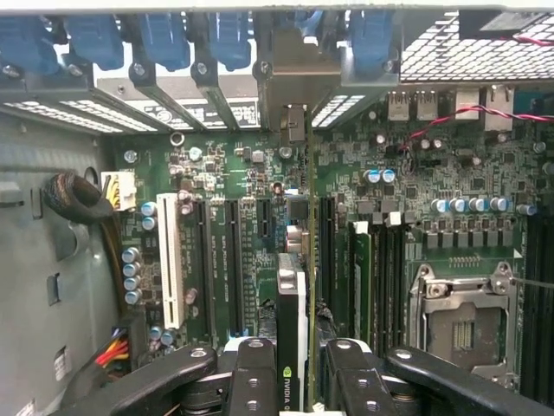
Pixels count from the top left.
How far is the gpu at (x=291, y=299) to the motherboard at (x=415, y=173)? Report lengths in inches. 5.6
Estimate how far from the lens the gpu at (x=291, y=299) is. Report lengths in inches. 5.0
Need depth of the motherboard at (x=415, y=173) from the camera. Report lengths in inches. 8.9
